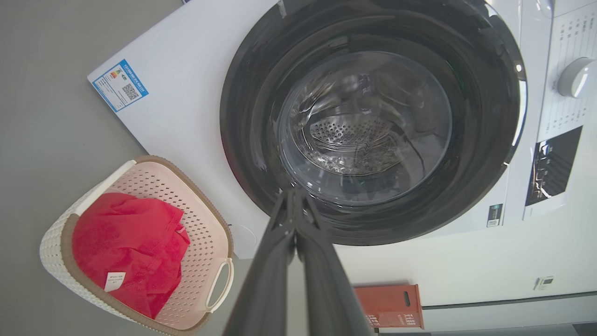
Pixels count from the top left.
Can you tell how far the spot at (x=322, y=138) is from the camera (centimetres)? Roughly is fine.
50

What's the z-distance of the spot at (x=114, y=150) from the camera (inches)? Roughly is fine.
21

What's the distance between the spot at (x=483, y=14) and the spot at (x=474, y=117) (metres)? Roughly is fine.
0.15

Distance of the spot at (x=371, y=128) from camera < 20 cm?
No

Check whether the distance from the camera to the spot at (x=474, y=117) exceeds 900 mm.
No

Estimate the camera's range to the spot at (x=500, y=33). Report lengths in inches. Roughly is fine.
12

